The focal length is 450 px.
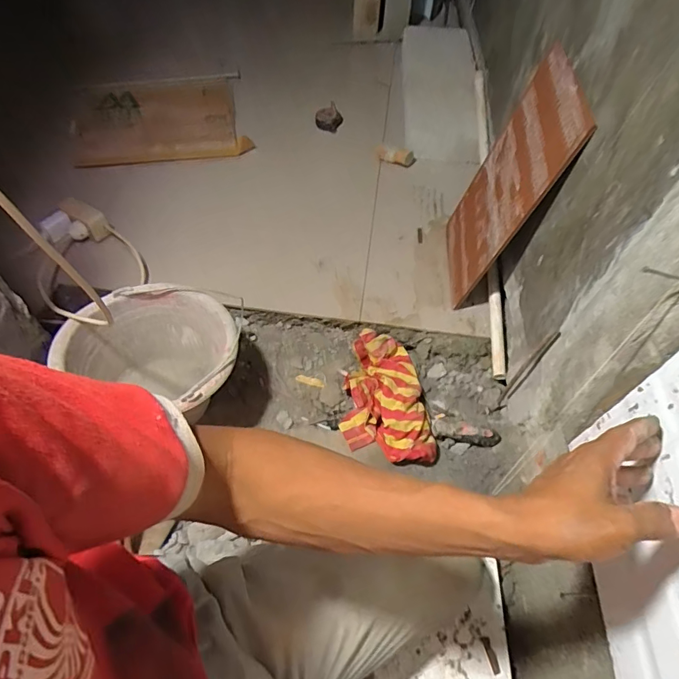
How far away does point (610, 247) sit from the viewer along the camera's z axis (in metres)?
0.515

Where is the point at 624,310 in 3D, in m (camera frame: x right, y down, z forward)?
(0.304, -0.030, 0.482)

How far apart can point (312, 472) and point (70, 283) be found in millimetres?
831

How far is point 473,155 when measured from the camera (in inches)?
44.49

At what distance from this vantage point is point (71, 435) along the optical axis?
0.766 feet

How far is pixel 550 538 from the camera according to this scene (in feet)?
0.995

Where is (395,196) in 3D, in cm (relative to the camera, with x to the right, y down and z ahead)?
(14.0, -35.9, 113.8)

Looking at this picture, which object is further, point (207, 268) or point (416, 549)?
point (207, 268)

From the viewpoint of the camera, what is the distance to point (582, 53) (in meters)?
0.628

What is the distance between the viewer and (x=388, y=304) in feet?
3.010

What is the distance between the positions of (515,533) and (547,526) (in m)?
0.022

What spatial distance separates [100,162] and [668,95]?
1223 millimetres

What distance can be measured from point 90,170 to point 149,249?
1.157 ft

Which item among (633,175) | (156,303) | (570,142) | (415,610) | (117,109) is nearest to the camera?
(633,175)

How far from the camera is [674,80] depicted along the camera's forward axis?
0.435 metres

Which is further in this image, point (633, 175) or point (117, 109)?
point (117, 109)

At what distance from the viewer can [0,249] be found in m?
0.851

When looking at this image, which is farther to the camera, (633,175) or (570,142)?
(570,142)

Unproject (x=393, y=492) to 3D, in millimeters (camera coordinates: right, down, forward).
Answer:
(40, 112, 331)

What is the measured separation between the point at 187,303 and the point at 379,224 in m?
0.573

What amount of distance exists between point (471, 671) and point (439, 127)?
3.809 feet

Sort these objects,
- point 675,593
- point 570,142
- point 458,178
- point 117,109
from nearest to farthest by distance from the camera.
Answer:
point 675,593 < point 570,142 < point 458,178 < point 117,109

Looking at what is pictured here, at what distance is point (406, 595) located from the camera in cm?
53.1
